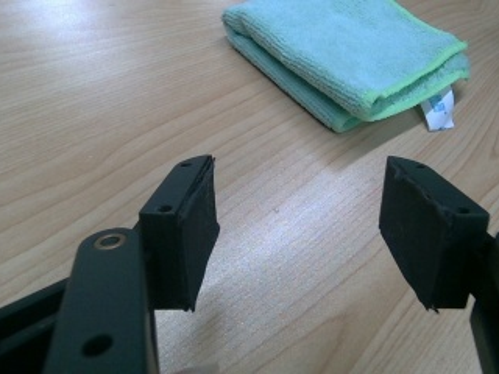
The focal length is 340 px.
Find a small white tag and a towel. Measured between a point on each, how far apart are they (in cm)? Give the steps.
Small white tag: at (437, 105), depth ≈ 20.5 cm
Towel: at (356, 58), depth ≈ 19.7 cm
Difference across the image ≈ 5.7 cm
Depth difference = 20.5 − 19.7 = 0.8 cm
Distance = √(difference across the image² + depth difference²) = √(5.7² + 0.8²) = 5.8 cm
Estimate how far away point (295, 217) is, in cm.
15.5
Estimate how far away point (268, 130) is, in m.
0.186
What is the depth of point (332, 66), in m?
0.185
